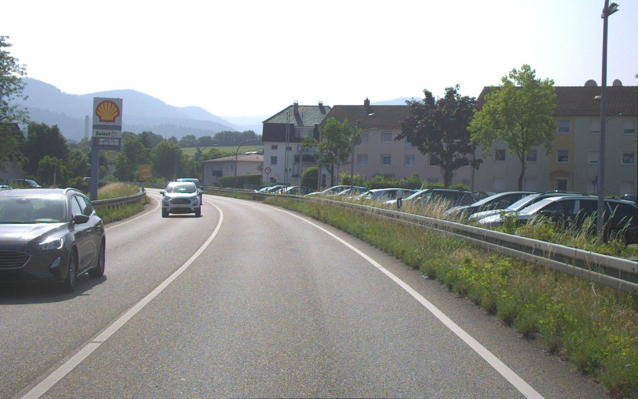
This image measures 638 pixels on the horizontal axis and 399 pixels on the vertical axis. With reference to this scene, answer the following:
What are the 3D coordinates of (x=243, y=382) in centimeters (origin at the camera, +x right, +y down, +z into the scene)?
(-58, 145, 890)

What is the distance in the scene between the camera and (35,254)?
1635 centimetres

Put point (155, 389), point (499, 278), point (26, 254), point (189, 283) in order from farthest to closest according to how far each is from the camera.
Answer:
point (189, 283)
point (26, 254)
point (499, 278)
point (155, 389)

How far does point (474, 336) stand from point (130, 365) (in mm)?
3784

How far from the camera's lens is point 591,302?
1096cm

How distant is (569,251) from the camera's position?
13.1m

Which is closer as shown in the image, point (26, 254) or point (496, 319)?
point (496, 319)

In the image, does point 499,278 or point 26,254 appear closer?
point 499,278

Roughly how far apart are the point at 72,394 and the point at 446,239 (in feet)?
42.1

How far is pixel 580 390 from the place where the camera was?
8731 millimetres

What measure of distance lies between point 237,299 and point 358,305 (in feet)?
5.69

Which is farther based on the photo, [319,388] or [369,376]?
[369,376]

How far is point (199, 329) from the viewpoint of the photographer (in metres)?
12.2

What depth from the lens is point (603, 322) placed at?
10.0 metres

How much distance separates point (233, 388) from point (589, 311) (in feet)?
11.8

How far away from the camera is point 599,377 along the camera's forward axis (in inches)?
347

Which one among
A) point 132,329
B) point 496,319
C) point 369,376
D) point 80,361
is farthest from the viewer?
point 496,319

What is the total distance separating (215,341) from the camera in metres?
11.2

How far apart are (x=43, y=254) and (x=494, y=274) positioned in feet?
21.0

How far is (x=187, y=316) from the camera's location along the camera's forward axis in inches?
528

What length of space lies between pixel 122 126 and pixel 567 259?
6435cm

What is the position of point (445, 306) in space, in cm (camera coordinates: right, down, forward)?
(164, 141, 1457)

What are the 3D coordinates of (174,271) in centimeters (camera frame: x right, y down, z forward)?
(-253, 134, 2019)
